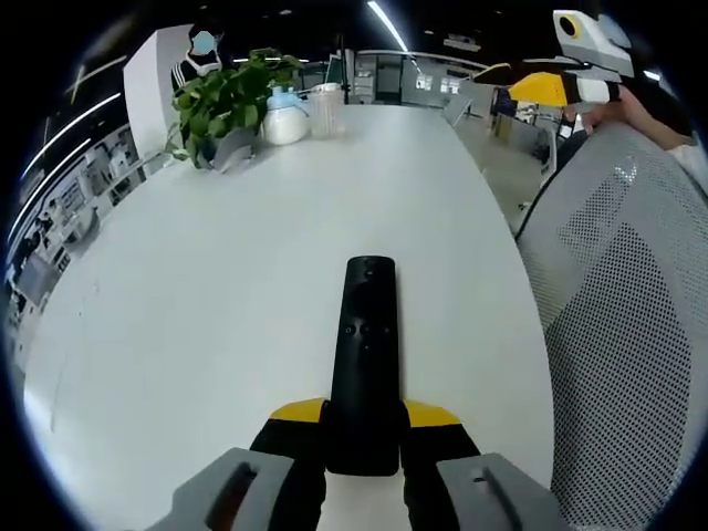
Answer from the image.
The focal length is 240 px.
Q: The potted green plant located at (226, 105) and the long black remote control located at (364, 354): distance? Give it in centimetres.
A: 56.9 cm
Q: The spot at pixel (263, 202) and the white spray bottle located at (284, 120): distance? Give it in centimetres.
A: 30.1 cm
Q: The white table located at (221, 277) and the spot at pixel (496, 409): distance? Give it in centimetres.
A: 25.5 cm
